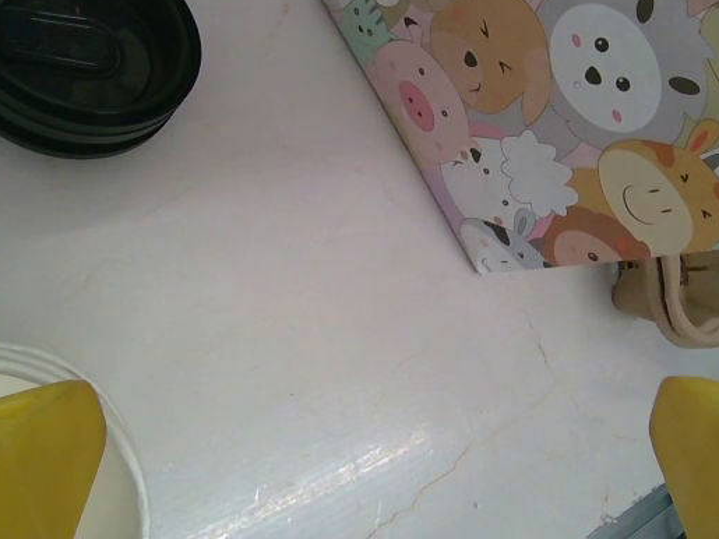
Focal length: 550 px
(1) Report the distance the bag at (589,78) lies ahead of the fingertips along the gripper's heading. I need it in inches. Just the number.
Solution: 5.2
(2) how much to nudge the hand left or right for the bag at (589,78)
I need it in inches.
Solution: 3.1 to the right
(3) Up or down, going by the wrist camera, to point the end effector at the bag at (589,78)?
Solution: up
